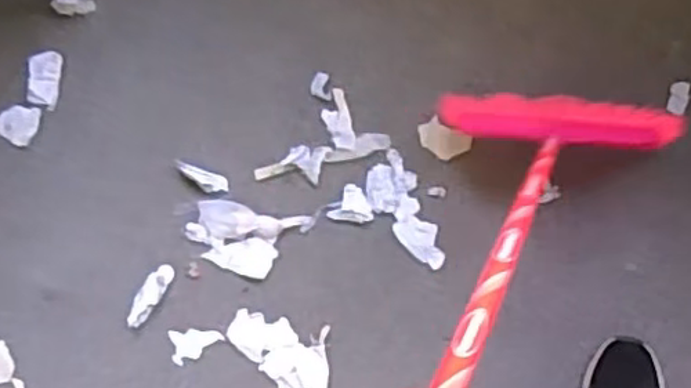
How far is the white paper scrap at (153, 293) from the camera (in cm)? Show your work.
Edge pixels: (168, 264), (129, 328)
True span ≈ 12.5 cm
Span in the image = √((168 − 129)² + (328 − 264)²) = 75 px
Focal length ≈ 850 px
Depth = focal length × true span ÷ span in the image = 850 × 12.5 ÷ 75 = 141.7 cm
